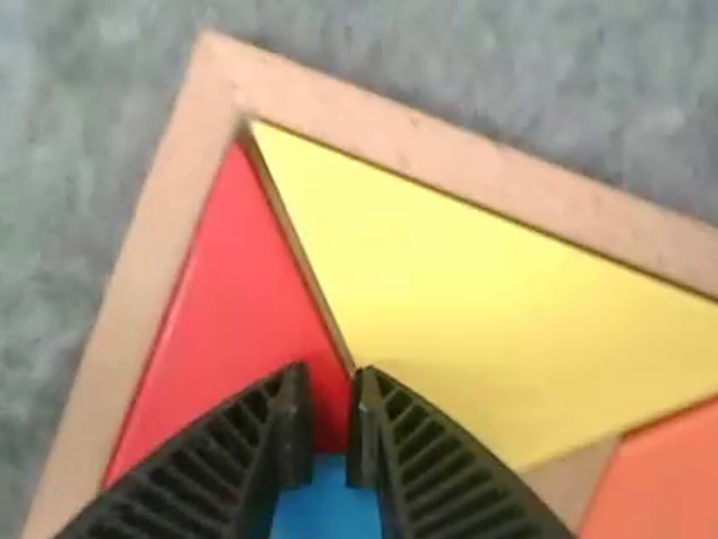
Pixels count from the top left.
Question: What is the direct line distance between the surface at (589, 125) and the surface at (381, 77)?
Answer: roughly 3.5 cm

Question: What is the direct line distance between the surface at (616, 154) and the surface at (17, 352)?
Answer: roughly 10.8 cm

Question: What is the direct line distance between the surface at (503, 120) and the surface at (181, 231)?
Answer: roughly 5.7 cm

